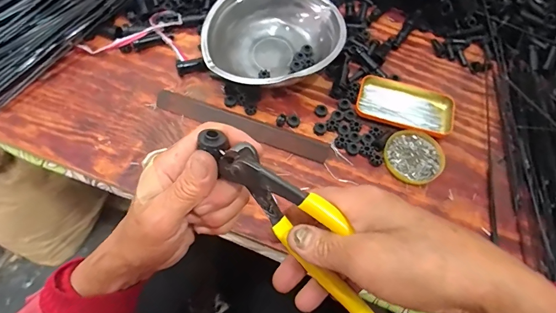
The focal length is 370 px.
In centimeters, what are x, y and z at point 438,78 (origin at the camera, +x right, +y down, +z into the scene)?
(27.4, -13.3, 63.6)

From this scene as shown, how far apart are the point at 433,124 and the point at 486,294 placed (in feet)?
1.446

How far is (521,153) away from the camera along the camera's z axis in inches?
21.65

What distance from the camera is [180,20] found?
649mm

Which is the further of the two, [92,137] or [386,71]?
[386,71]

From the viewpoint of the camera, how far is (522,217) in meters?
0.509

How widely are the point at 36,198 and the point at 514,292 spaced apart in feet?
3.582

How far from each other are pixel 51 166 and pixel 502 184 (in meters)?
0.656

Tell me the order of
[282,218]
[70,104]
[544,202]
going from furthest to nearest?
[70,104] → [544,202] → [282,218]

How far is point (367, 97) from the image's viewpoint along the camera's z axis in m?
0.588

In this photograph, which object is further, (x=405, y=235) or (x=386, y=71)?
(x=386, y=71)

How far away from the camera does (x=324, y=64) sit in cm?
53.5

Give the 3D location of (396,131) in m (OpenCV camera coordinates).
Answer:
(0.178, -0.037, 0.560)

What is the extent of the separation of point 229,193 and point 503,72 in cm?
58.5

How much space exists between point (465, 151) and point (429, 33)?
9.58 inches

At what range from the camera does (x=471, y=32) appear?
2.219ft

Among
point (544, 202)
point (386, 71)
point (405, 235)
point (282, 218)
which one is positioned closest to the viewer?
point (405, 235)

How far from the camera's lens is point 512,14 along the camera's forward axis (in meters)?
0.666

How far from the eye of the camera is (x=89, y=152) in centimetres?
52.8

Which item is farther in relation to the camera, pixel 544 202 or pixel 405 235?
pixel 544 202

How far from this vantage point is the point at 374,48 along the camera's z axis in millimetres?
638

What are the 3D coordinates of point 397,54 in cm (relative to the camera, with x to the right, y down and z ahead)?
(21.1, -18.0, 65.5)

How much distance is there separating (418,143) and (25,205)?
991 mm
